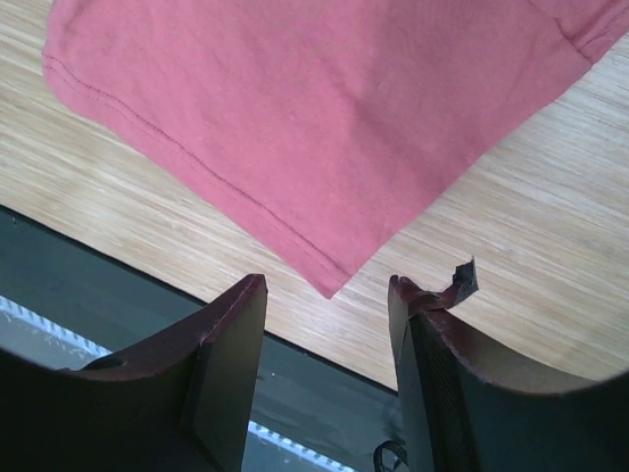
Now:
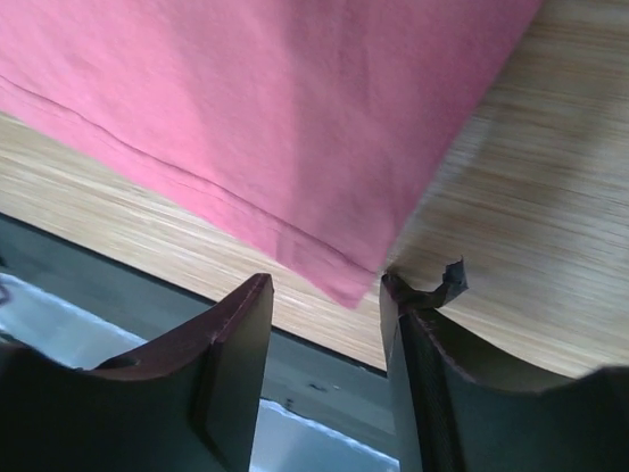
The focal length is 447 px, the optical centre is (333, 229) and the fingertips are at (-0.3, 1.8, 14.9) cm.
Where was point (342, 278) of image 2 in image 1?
[331, 278]
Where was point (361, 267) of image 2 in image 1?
[345, 270]
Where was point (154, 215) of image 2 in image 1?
[186, 222]
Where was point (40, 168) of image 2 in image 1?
[89, 170]
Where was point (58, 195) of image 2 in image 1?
[89, 193]
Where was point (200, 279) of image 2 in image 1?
[196, 276]
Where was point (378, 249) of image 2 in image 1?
[363, 258]
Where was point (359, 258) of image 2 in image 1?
[347, 263]
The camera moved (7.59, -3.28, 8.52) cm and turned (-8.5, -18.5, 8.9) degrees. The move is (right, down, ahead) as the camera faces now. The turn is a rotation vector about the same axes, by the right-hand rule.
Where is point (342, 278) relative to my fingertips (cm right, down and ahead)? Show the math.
In image 1: (331, 278)
Lens distortion: small
Corrected for the turn = (331, 278) rotated by (8.5, 18.5, -8.9) degrees = (482, 200)
Shift in x = 482 - 342 = 140 px
Pixels from centre = 482 - 333 = 149 px
Depth = (focal length * move right - pixels from centre * move ahead) / shift = (447 * 7.59 - 149 * 8.52) / 140 = (3392.73 - 1269.48) / 140 = 2123.25 / 140 = 15.2 cm
Right of the camera = (x - centre x) * depth / focal length = (342 - 333) * 15.2 / 447 = 0.3 cm
Down from the camera = (y - centre y) * depth / focal length = (278 - 229) * 15.2 / 447 = 1.7 cm
From the fingertips = (right, down, depth) - fingertips = (0.3, 1.7, 15.2) - (-0.3, 1.8, 14.9) = (0.6, -0.1, 0.3) cm
If I closed now, would that point be between the fingertips? yes
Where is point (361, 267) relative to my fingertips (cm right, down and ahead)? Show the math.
In image 1: (345, 270)
Lens distortion: small
Corrected for the turn = (345, 270) rotated by (8.5, 18.5, -8.9) degrees = (497, 189)
Shift in x = 497 - 361 = 136 px
Pixels from centre = 497 - 333 = 164 px
Depth = (focal length * move right - pixels from centre * move ahead) / shift = (447 * 7.59 - 164 * 8.52) / 136 = (3392.73 - 1397.28) / 136 = 1995.45 / 136 = 14.7 cm
Right of the camera = (x - centre x) * depth / focal length = (361 - 333) * 14.7 / 447 = 0.9 cm
Down from the camera = (y - centre y) * depth / focal length = (267 - 229) * 14.7 / 447 = 1.2 cm
From the fingertips = (right, down, depth) - fingertips = (0.9, 1.2, 14.7) - (-0.3, 1.8, 14.9) = (1.2, -0.6, -0.2) cm
If I closed now, would that point be between the fingertips? yes
